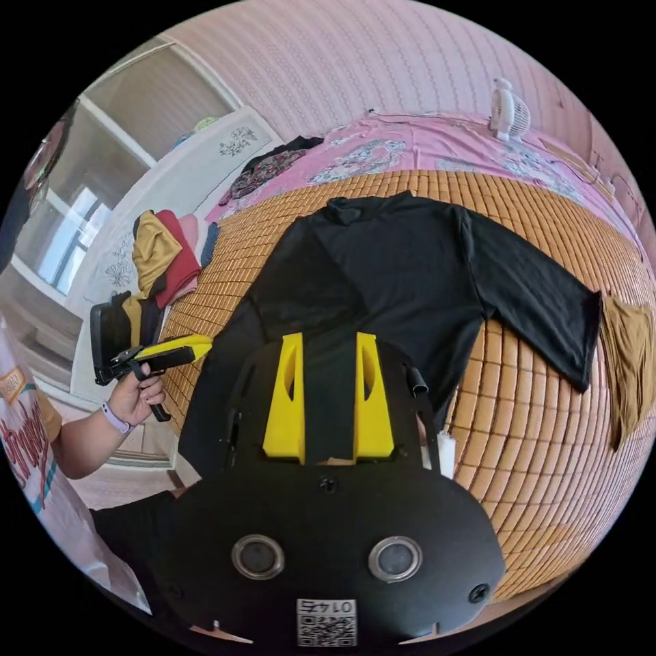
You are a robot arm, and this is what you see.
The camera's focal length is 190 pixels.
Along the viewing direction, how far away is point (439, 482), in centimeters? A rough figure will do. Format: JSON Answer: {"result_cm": 4}
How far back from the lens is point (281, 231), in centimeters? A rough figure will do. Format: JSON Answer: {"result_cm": 47}
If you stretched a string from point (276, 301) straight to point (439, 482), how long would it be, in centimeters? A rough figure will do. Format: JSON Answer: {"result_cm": 36}
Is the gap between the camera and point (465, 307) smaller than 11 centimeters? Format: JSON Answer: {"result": false}
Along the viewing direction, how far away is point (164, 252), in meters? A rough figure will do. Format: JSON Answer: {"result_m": 0.49}
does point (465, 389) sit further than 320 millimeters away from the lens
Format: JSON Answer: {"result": false}
